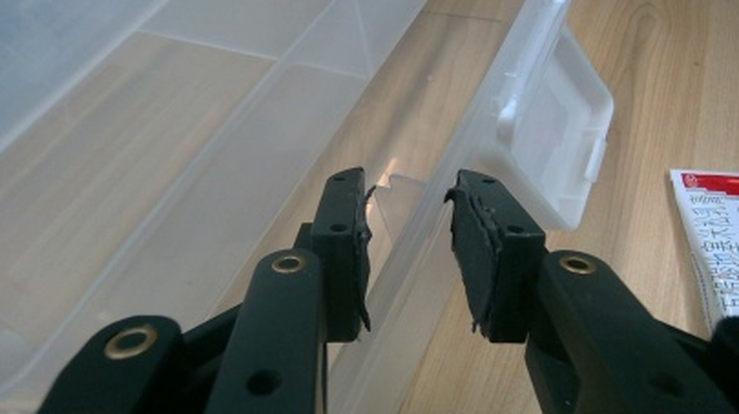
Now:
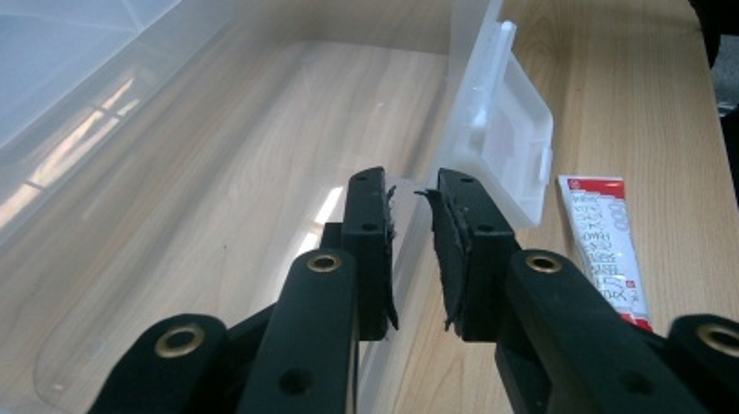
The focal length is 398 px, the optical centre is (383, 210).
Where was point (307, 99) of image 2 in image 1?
[378, 77]
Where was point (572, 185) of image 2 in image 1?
[688, 181]
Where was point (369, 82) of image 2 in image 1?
[445, 58]
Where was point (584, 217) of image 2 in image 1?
[705, 223]
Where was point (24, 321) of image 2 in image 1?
[115, 301]
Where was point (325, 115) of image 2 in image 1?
[398, 96]
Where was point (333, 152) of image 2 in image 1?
[406, 136]
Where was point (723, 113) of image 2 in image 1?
out of view
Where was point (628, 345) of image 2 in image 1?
on the gripper
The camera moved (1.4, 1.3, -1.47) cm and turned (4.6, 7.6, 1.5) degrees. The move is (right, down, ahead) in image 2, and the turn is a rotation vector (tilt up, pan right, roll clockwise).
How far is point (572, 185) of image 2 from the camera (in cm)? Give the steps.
In image 1: (688, 181)
Lens distortion: small
Corrected for the turn = (688, 181) rotated by (-4.6, -7.6, -1.5) degrees = (610, 208)
Parallax in x = 610 − 572 = 38 px
Pixels from centre = 610 − 383 = 227 px
Depth = (focal length × move right − pixels from centre × move ahead) ÷ parallax = (398 × 1.4 − 227 × (-1.47)) ÷ 38 = (557.2 − (-333.69)) ÷ 38 = 890.89 ÷ 38 = 23.4 cm
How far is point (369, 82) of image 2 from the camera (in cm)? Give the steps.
In image 1: (445, 58)
Lens distortion: small
Corrected for the turn = (445, 58) rotated by (-4.6, -7.6, -1.5) degrees = (387, 94)
Parallax in x = 387 − 369 = 18 px
Pixels from centre = 387 − 383 = 4 px
Depth = (focal length × move right − pixels from centre × move ahead) ÷ parallax = (398 × 1.4 − 4 × (-1.47)) ÷ 18 = (557.2 − (-5.88)) ÷ 18 = 563.08 ÷ 18 = 31.3 cm
